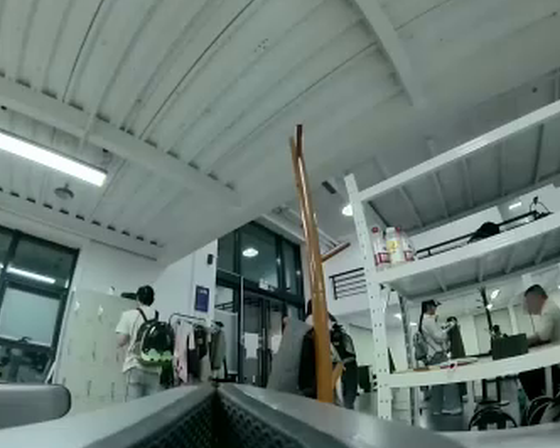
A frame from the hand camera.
Would you say point 14,231 is behind point 415,54, depth-wise, from the camera's view?
Options: Yes | No

Yes

Give the depth of point 194,206 relative to the camera.
Options: 1.38 m | 3.02 m

3.02 m

Point 296,277: less than 3.2 m from camera?
Options: Yes | No

No

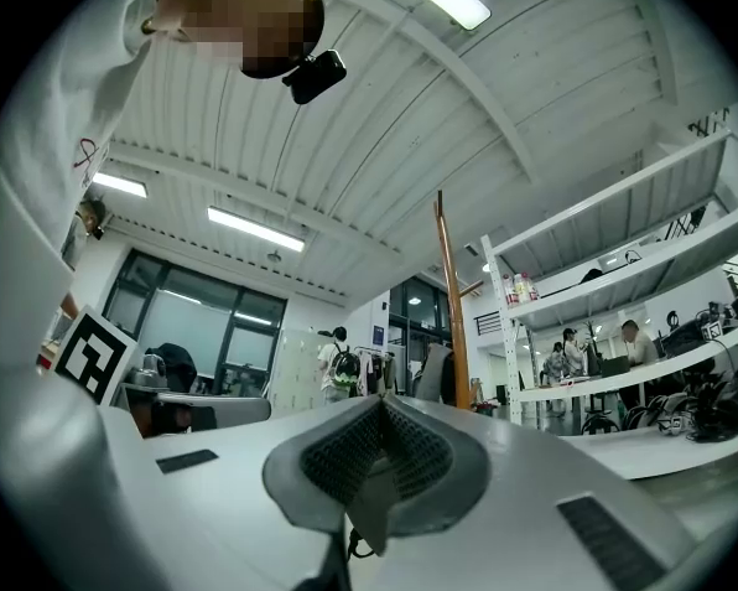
Would you say point 388,146 is behind point 216,332, depth-wise, from the camera's view?
Options: Yes | No

No

Give the depth of point 318,248 relative to the camera.
Options: 1.62 m | 0.92 m | 2.83 m

2.83 m

Point 474,143: less than 0.7 m from camera?
Options: Yes | No

No

